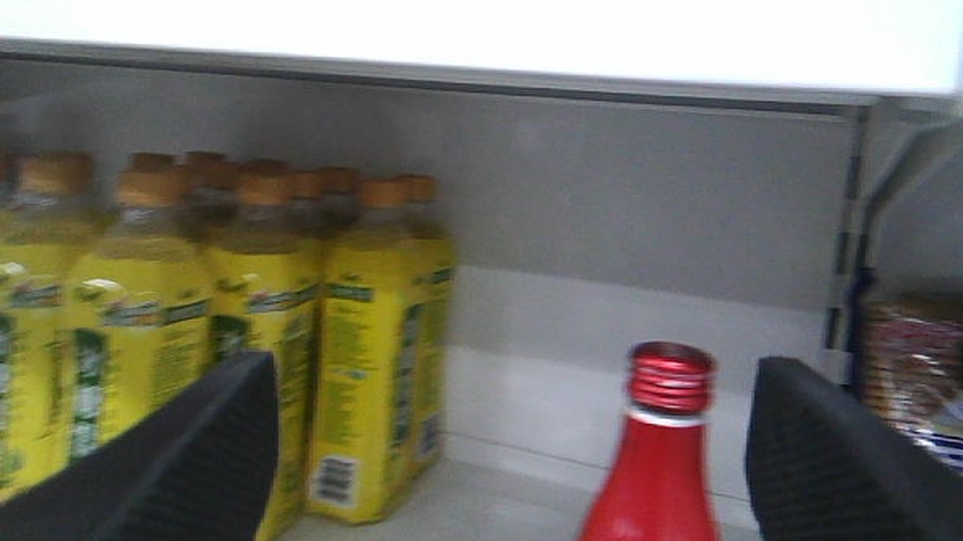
Query: Please check if the fingers are aligned to the cap at pixel (672, 375) within 4.7 centimeters.
Result: no
